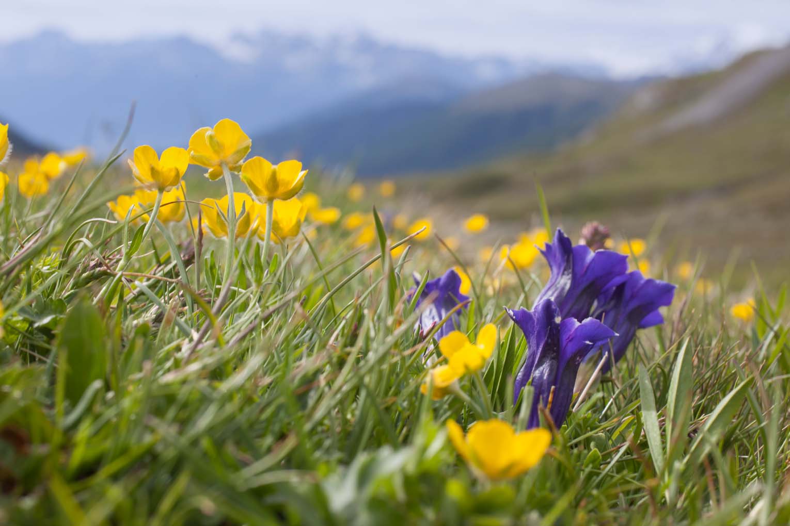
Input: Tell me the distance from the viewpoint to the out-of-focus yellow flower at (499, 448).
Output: 254 mm
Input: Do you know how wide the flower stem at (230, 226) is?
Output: 2 mm
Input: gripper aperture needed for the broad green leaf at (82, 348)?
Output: 15 mm
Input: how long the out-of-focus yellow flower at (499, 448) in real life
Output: 26 mm
